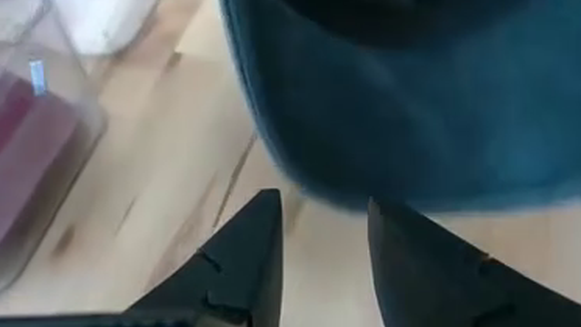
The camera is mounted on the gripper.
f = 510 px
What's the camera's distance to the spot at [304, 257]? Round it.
28 cm
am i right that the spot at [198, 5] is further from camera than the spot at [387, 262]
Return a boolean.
true
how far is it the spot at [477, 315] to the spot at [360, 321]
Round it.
21 cm
